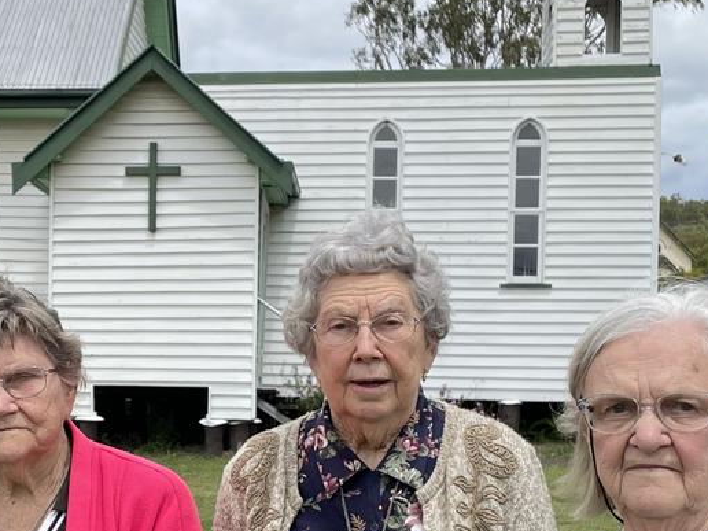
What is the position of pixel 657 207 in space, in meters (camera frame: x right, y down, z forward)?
(3.73, -0.71, 16.54)

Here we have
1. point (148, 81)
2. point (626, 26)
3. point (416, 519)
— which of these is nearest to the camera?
point (416, 519)

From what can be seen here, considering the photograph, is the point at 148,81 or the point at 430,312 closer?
the point at 430,312

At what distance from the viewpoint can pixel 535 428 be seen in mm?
17034

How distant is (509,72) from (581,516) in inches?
549

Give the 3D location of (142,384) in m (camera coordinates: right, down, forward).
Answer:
(-2.46, 1.39, 14.55)

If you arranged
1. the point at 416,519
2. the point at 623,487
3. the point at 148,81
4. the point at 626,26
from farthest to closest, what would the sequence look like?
the point at 626,26 → the point at 148,81 → the point at 416,519 → the point at 623,487

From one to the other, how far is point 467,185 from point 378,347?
13.6 metres

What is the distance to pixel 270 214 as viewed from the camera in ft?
54.3

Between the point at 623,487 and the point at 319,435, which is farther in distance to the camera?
the point at 319,435

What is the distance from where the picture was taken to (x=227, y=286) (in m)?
14.5

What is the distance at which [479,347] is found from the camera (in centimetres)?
1626

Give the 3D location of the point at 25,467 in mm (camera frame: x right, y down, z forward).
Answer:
(-720, 445, 2710)

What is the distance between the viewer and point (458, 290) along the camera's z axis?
16286 mm

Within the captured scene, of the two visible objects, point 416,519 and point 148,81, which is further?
point 148,81

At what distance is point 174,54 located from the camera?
23.4 m

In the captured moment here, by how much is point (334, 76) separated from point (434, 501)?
45.2 feet

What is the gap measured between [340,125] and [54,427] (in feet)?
45.4

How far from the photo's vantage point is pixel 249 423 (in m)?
15.3

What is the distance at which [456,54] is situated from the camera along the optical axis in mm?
41821

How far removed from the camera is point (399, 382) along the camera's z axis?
2.97 meters

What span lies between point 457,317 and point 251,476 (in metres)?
13.7

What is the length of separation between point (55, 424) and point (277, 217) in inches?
546
